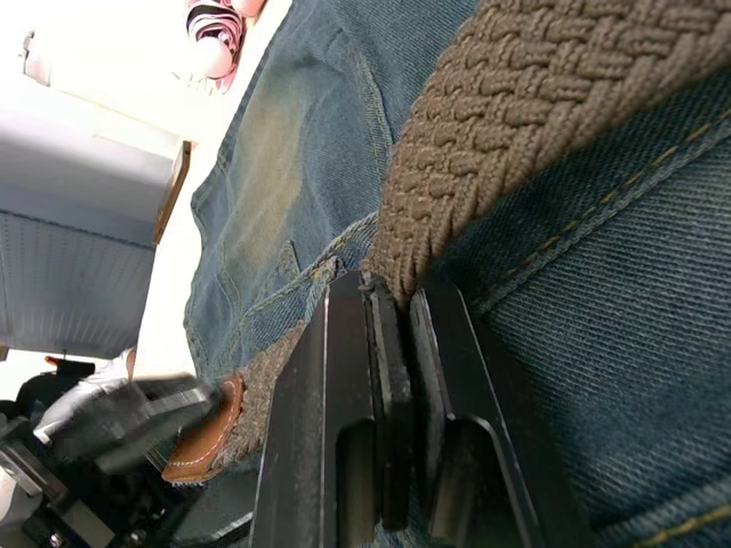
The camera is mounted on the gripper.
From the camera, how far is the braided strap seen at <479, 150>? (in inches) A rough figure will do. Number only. 3
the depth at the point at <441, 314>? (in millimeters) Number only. 70
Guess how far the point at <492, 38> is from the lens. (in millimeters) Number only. 74
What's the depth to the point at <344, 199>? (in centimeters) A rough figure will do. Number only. 18
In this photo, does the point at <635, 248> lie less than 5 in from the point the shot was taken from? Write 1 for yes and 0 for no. 1
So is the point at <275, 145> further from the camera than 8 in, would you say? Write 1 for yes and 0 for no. 1
